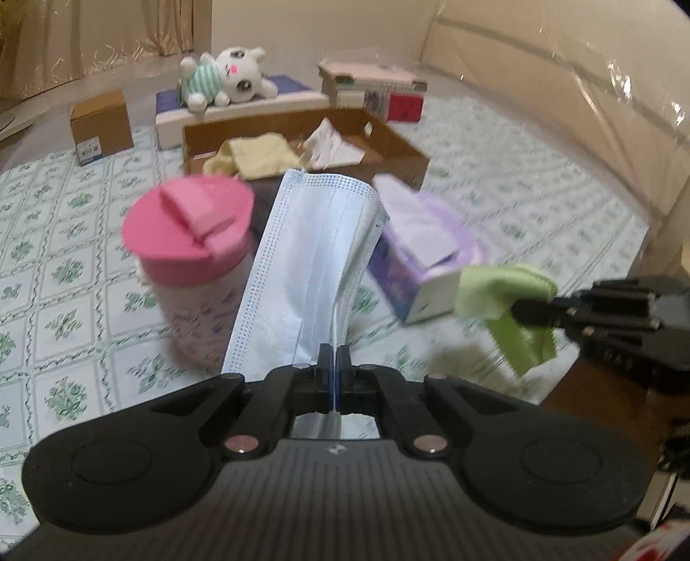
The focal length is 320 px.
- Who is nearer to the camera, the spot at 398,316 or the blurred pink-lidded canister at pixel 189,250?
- the blurred pink-lidded canister at pixel 189,250
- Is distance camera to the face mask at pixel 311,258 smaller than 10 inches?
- yes
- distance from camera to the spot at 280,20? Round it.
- about 44 inches
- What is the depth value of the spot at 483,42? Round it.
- about 48 inches
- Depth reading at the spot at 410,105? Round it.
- about 27 inches
